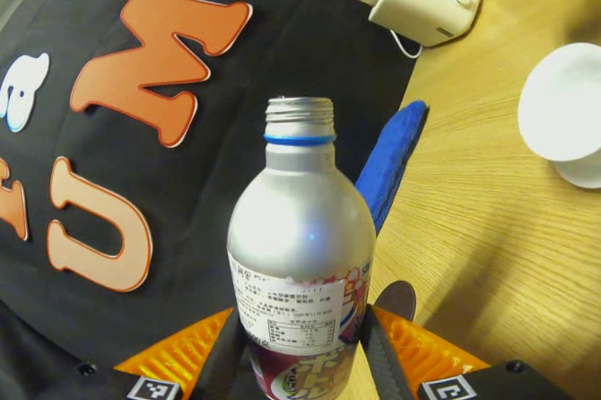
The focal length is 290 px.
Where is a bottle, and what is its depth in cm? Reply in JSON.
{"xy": [302, 233], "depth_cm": 9.1}
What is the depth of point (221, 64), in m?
0.465
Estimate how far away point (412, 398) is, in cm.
6.1
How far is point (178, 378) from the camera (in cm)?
7.4
